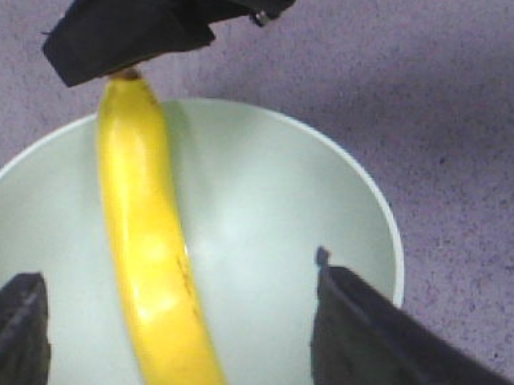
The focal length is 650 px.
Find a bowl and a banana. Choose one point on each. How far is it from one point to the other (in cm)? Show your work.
Bowl: at (270, 190), depth ≈ 35.2 cm
Banana: at (171, 343), depth ≈ 30.4 cm
Offset in the image plane ≈ 8.7 cm
Depth offset = 35.2 - 30.4 = 4.8 cm
Distance = sqrt(offset in the image plane^2 + depth offset^2) = sqrt(8.7^2 + 4.8^2) = 9.9 cm
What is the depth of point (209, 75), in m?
0.528
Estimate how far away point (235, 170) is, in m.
0.359
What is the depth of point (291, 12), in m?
0.584
